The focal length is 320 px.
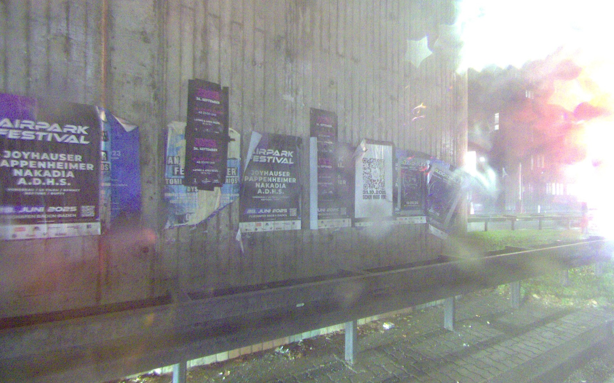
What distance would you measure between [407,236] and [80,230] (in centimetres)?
318

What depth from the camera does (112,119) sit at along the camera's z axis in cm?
225

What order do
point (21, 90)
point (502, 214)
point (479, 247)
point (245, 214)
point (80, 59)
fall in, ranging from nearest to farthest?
point (21, 90)
point (80, 59)
point (245, 214)
point (479, 247)
point (502, 214)

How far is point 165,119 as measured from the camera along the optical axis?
2.40 metres

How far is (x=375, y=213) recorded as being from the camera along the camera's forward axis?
350 centimetres

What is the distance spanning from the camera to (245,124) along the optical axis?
9.00ft

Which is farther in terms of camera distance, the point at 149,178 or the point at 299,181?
the point at 299,181

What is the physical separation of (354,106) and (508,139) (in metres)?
48.3

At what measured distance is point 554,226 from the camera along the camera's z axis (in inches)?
496

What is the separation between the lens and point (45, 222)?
200cm

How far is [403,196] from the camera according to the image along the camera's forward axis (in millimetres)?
3767

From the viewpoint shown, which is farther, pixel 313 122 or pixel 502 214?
pixel 502 214

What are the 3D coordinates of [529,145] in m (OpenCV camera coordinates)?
(32.14, -6.35, 45.98)

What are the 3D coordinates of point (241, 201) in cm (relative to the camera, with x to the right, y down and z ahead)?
(-56, 9, 271)

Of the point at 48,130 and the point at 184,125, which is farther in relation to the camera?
the point at 184,125

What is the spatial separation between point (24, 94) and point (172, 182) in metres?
0.99

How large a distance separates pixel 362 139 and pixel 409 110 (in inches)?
34.1

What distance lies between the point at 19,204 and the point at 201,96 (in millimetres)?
1343

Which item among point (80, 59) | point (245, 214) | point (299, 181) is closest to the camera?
point (80, 59)

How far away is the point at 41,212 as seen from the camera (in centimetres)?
201

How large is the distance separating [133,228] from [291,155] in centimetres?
140

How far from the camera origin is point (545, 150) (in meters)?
48.1

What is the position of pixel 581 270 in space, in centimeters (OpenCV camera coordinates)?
(478, 132, 552)
